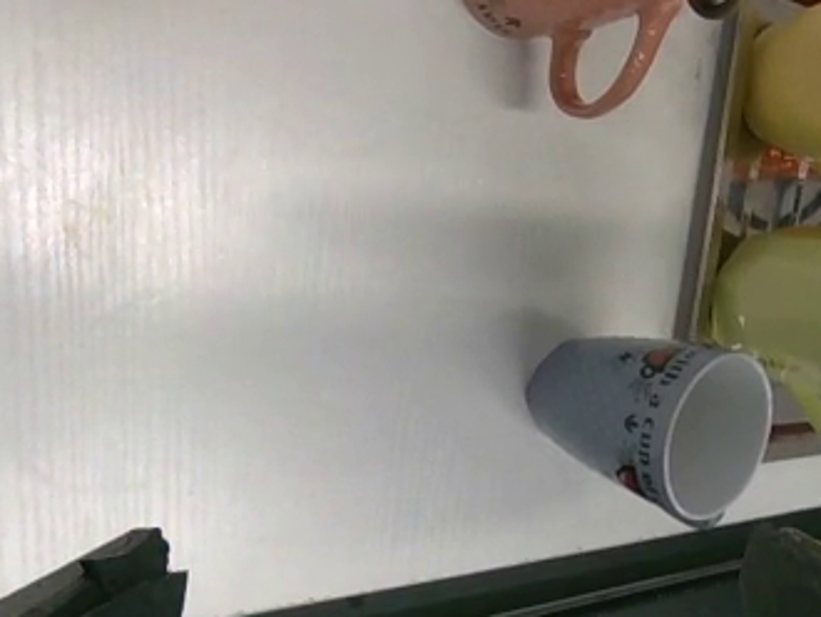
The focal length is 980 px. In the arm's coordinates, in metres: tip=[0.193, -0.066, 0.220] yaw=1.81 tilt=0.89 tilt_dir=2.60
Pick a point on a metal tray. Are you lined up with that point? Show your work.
Metal tray: at (740, 205)
Where the gripper would land if lowered vertically: (30, 340)
Error right in the image ≈ 0.336 m
Error up in the image ≈ 0.024 m
Image right, in the arm's axes = (cos(yaw), sin(yaw)) = (cos(1.81), sin(1.81)) = (-0.237, 0.972)
Image up, in the arm's axes = (-sin(yaw), cos(yaw)) = (-0.972, -0.237)
Move = error right · image right + error up · image up = 0.336 · (-0.237, 0.972) + 0.024 · (-0.972, -0.237) = (-0.103, 0.321) m
Target = tip + move = (0.193, -0.066) + (-0.103, 0.321) = (0.090, 0.255) m
Distance to move = √((-0.103)² + 0.321²) = 0.337 m
Lined up (within 0.02 m)? 0.337 ≥ 0.02, so no
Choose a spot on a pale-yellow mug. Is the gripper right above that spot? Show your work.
Pale-yellow mug: at (817, 299)
Where the gripper would land if lowered vertically: (30, 340)
Error right in the image ≈ 0.316 m
Error up in the image ≈ -0.014 m, after correcting for the viewing angle (in raw pixels, the point is above the landing spot)
Image right, in the arm's axes = (cos(yaw), sin(yaw)) = (cos(1.81), sin(1.81)) = (-0.237, 0.972)
Image up, in the arm's axes = (-sin(yaw), cos(yaw)) = (-0.972, -0.237)
Move = error right · image right + error up · image up = 0.316 · (-0.237, 0.972) + (-0.014) · (-0.972, -0.237) = (-0.061, 0.310) m
Target = tip + move = (0.193, -0.066) + (-0.061, 0.310) = (0.132, 0.244) m
Distance to move = √((-0.061)² + 0.310²) = 0.316 m
Lined up (within 0.02 m)? 0.316 ≥ 0.02, so no
